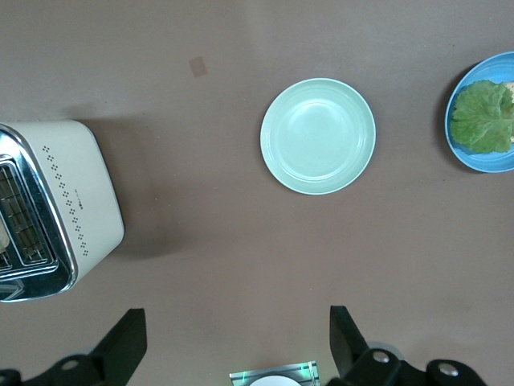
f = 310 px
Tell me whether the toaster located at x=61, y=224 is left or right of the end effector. left
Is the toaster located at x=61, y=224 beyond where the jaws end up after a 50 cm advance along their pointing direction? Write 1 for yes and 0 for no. 0
